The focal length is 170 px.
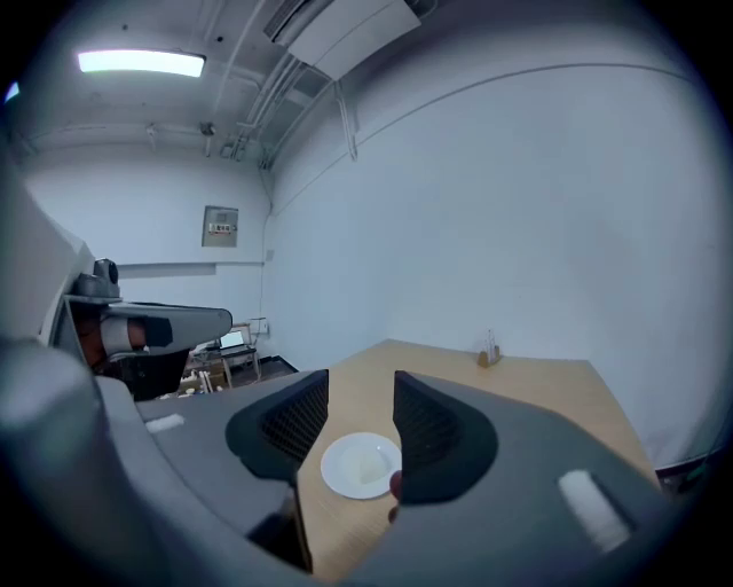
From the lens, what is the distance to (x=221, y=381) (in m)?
1.35

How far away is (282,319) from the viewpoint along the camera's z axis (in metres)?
1.89

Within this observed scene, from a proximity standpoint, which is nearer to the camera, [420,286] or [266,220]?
[420,286]

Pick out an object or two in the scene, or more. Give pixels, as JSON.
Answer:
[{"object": "fluorescent strip light", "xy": [141, 63]}]

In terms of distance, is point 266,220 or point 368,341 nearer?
point 368,341

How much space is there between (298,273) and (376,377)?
1.29 meters

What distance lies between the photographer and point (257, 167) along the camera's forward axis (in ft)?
5.93

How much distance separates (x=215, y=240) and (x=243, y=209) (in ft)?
1.67

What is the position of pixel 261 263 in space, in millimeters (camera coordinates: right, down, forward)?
(-1313, -337, 1977)

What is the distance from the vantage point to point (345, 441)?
27.7cm

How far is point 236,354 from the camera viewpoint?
4.454 feet

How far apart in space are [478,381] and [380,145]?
1262 millimetres

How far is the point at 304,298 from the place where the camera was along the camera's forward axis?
1.51m

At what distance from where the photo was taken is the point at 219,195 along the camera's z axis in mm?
1532

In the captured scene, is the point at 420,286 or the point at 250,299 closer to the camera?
the point at 420,286

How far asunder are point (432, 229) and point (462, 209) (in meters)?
0.16

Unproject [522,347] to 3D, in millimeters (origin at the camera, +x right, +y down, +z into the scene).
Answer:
(595, 221, 509)

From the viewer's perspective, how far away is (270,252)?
78.72 inches
